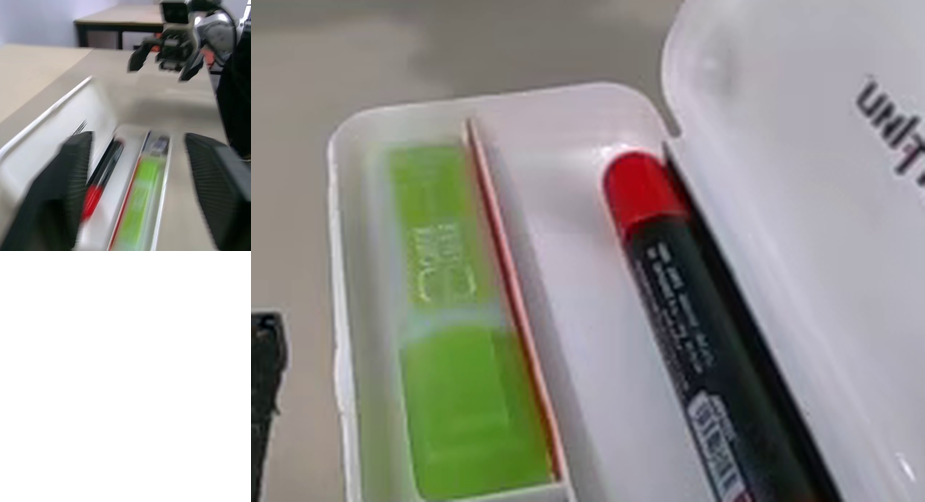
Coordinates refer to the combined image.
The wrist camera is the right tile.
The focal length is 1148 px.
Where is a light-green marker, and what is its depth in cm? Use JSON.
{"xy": [452, 312], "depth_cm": 23.9}
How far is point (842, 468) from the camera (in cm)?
21.6
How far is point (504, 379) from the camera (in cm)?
22.4
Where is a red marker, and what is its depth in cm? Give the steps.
Position in the image: (715, 376)
Edge pixels: (676, 388), (750, 354)
Size in the image = sqrt((750 - 676)^2 + (388 - 354)^2) = 81 px
Actual size: about 1.6 cm
Distance = focal length * actual size / size in the image = 1148 * 1.6 / 81 = 22.7 cm
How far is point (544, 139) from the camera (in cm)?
32.1
